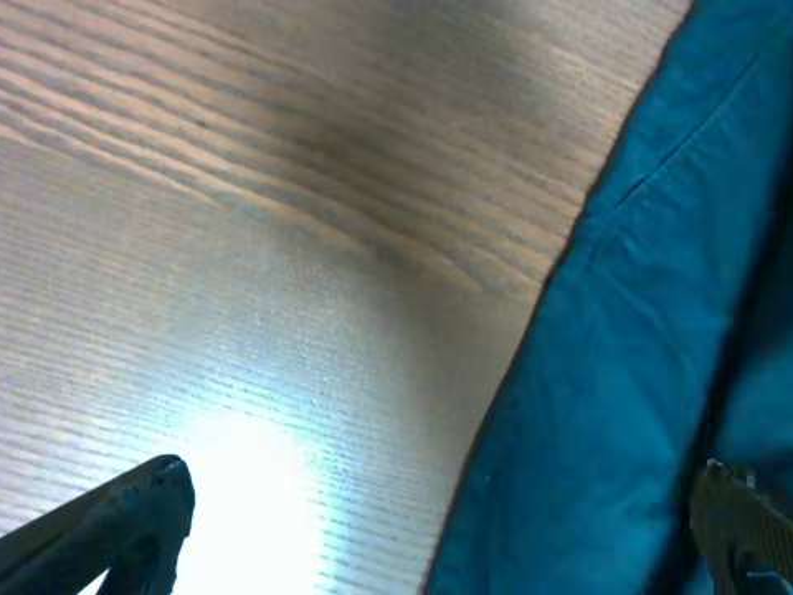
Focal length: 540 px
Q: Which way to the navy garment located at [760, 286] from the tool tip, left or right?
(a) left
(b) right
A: (b)
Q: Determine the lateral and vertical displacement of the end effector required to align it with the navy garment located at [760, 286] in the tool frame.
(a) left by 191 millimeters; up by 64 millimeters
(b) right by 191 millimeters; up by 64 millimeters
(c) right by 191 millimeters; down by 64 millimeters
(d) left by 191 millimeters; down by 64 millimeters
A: (c)
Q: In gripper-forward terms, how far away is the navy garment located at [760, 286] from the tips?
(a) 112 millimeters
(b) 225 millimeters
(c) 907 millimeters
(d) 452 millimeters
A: (b)
